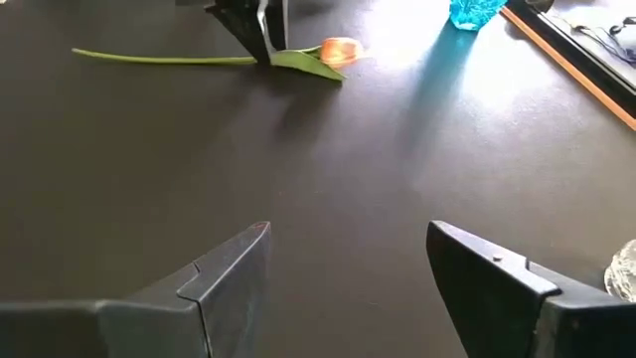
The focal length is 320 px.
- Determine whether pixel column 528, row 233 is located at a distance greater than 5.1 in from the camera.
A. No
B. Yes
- B
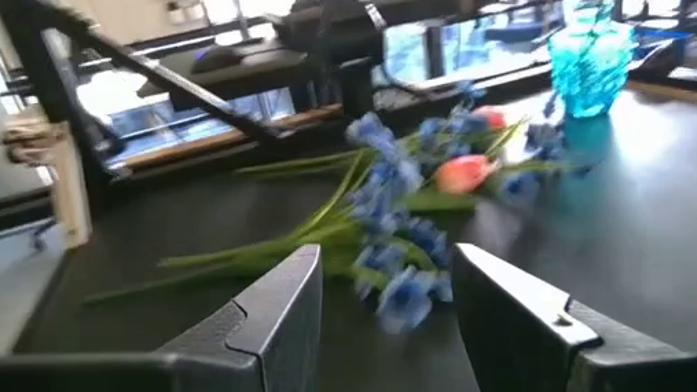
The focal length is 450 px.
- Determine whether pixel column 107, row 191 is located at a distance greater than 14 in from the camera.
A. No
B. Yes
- B
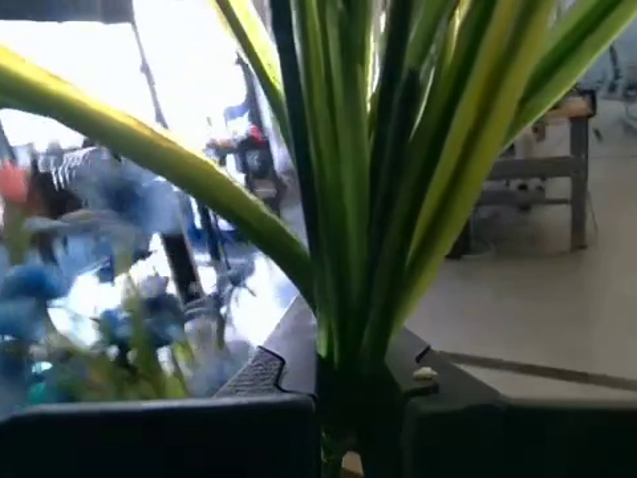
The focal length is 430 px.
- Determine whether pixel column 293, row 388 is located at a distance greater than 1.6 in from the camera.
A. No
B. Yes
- B
